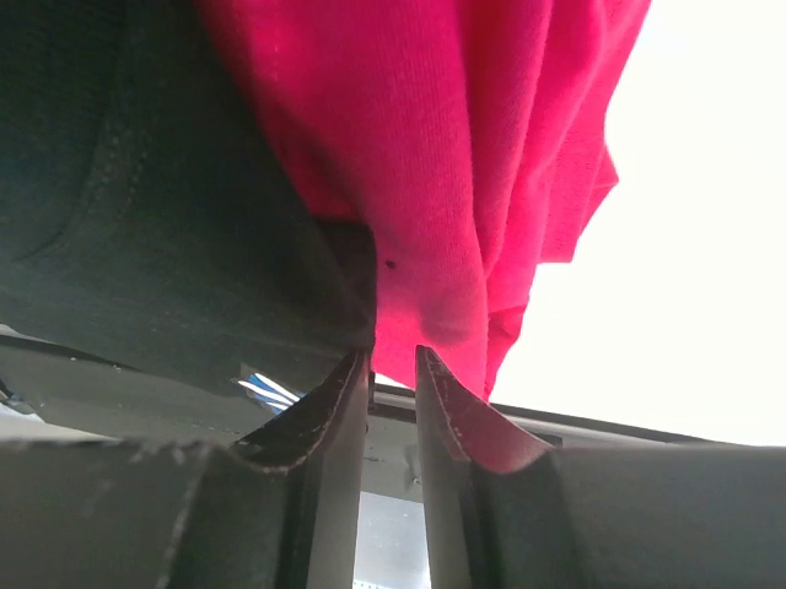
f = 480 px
Going by the picture, should the dark fabric seen at [252, 291] be shifted right or left to make it more off-centre?
Options: right | left
left
If the gripper is at the image centre, which way, right or left, must it move in the image to get away from the dark fabric seen at [252, 291]?
Options: left | right
right
